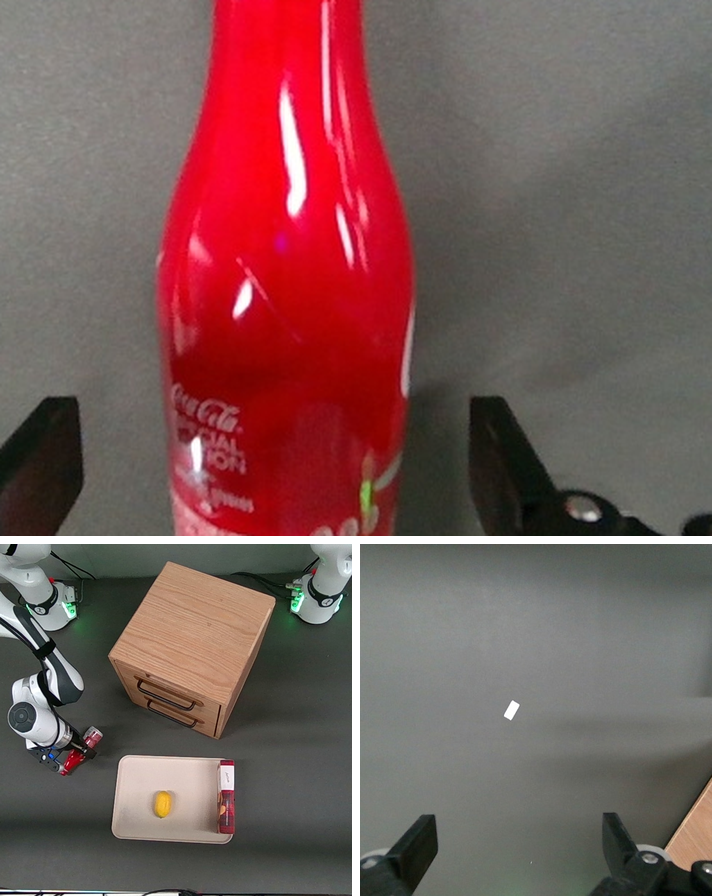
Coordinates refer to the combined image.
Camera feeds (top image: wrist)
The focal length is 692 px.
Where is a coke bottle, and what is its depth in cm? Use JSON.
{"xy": [283, 246], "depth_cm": 11.2}
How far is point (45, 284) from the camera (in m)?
0.166
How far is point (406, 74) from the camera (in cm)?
15.4
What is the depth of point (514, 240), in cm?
16.1
